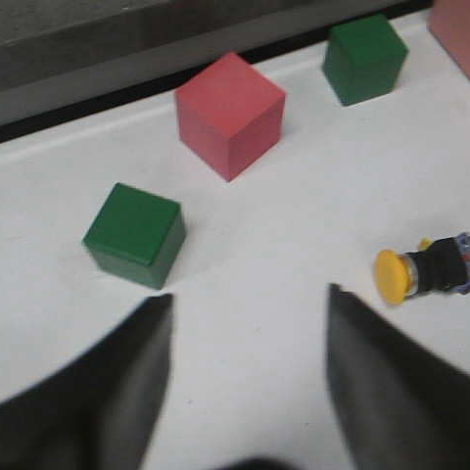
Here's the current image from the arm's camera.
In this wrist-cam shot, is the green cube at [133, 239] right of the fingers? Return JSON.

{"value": false}

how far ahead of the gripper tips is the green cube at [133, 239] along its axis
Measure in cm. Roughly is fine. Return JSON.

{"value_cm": 18}

